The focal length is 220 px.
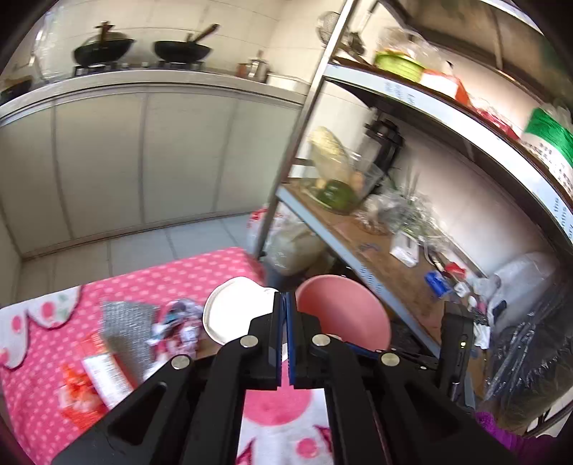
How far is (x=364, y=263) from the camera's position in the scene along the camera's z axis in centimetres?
48.1

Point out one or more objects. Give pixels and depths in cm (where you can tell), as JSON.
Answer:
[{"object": "metal shelf rack", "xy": [394, 264], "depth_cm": 48.9}, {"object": "bin", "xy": [343, 307], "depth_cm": 53.5}, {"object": "white sack", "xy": [293, 246], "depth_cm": 69.6}, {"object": "white paper bag", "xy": [232, 311]}]

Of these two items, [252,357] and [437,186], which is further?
[437,186]

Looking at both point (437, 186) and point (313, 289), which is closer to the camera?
point (313, 289)

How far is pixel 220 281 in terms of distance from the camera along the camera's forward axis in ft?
1.14

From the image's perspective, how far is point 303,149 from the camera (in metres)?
0.65

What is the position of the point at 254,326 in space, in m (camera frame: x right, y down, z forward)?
(-0.013, 0.036, 0.090)

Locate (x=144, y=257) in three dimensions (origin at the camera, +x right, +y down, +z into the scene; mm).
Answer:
(-653, 67, 878)

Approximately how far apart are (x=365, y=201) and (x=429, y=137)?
0.39m

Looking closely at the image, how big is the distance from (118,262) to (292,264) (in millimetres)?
791

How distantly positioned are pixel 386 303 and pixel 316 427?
1.094 ft

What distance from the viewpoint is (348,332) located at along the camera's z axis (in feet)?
1.76

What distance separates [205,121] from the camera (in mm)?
794

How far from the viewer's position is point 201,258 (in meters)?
0.36

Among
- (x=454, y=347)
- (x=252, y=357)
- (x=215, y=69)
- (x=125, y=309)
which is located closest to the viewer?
(x=252, y=357)

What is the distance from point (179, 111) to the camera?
69.6 centimetres

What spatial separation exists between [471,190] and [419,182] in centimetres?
20.9

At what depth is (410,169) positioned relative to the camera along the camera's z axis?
696 millimetres
